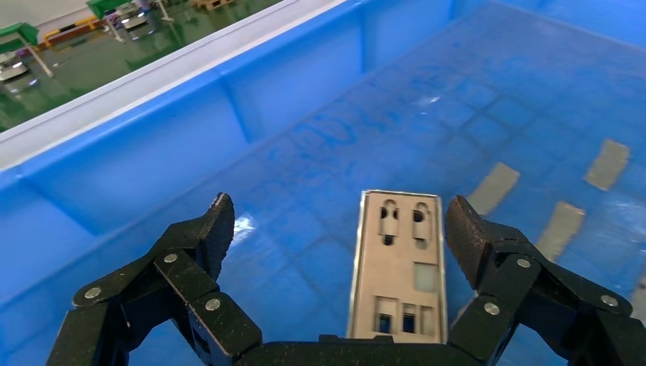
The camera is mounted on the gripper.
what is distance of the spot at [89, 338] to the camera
7.9 centimetres

